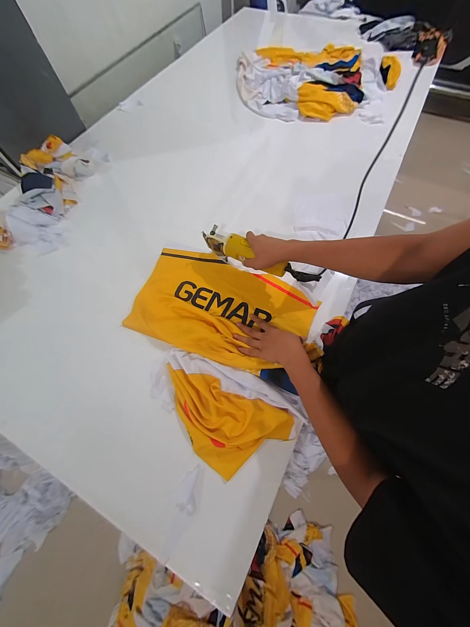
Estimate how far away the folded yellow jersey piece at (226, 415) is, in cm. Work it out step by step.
Opposite edges: (174, 351), (248, 459)
True span ~ 28.4 cm
Span in pixels = sqrt((248 - 174)**2 + (459 - 351)**2) = 131 px
Focal length ~ 230 px
Depth = focal length * true span / span in pixels = 230 * 28.4 / 131 = 49.9 cm
